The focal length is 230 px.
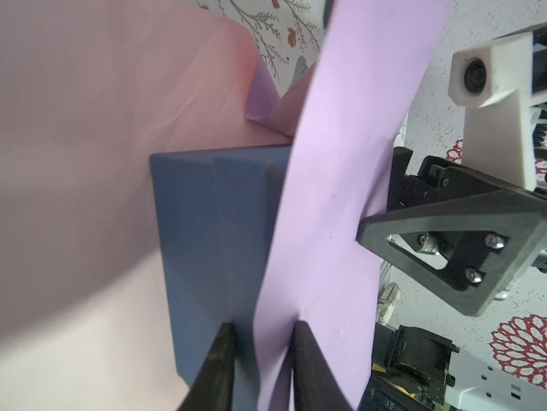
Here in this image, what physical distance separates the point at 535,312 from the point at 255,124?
30.13 inches

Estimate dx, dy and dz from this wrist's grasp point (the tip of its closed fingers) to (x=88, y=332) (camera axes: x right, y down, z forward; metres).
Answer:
(-0.077, 0.002, 0.004)

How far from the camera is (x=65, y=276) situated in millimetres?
89

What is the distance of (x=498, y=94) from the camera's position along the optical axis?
135mm

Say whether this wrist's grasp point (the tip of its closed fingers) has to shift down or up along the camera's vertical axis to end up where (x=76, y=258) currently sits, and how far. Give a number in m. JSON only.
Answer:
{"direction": "up", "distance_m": 0.030}

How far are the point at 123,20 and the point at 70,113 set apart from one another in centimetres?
4.2

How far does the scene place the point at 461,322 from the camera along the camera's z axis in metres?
0.635

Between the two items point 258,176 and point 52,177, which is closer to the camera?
point 258,176

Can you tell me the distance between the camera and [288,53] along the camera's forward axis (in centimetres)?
17.2

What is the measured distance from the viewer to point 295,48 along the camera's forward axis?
0.177m

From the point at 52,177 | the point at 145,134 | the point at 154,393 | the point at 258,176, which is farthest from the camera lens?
the point at 154,393

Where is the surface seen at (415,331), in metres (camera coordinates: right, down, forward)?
(0.243, 0.201, 0.402)

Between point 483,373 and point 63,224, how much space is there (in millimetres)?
490

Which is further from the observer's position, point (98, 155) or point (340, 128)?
point (98, 155)

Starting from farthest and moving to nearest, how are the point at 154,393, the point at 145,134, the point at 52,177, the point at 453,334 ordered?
the point at 453,334, the point at 154,393, the point at 145,134, the point at 52,177

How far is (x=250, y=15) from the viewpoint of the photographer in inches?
5.48

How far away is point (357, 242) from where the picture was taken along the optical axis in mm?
138

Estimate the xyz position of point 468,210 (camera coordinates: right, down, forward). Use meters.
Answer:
(0.099, 0.002, 0.120)

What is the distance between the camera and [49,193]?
8.1 centimetres

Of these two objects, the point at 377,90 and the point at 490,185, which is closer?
the point at 377,90

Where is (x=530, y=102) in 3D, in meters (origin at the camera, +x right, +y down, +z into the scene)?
(0.144, -0.054, 0.133)

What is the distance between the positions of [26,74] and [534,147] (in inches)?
9.76

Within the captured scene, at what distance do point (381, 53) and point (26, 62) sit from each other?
0.365 ft

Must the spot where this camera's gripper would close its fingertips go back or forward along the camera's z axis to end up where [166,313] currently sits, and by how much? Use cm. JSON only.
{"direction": "forward", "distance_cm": 3.2}

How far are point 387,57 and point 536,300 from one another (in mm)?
755

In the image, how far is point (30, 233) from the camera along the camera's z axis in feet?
0.258

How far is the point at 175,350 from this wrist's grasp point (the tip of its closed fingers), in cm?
7.1
